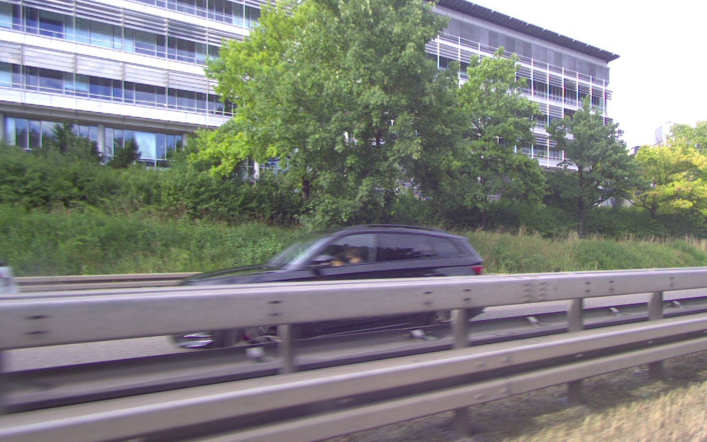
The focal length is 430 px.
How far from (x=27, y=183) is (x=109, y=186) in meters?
2.84

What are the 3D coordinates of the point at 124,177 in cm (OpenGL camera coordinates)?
(-1008, 182, -1963)

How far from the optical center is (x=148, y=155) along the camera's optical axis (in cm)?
3160

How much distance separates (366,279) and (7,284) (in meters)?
6.96

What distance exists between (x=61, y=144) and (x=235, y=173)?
8586mm

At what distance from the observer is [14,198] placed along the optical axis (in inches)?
684

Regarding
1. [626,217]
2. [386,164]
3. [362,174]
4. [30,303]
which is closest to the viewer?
[30,303]

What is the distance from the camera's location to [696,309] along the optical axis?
454 cm

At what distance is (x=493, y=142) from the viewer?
26.7 meters

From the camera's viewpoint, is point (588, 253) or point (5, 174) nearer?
point (5, 174)

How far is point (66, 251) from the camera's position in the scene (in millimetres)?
7852

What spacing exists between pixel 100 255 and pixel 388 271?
13617 mm

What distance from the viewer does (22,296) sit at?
7149 millimetres

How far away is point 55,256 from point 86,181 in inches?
513

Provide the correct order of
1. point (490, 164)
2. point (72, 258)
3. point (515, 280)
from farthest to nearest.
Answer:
point (490, 164), point (72, 258), point (515, 280)

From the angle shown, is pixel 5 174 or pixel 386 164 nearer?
pixel 386 164

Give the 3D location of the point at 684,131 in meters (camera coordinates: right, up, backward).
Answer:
(34.90, 9.09, -43.19)

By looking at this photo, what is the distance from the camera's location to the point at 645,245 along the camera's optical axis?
2694 cm

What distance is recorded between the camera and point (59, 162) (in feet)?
64.0

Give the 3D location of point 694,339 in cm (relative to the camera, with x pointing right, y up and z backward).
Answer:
(325, -108, -384)

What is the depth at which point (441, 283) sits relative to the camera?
278cm

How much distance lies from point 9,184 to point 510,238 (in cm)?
2263

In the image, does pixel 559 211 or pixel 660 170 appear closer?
pixel 559 211
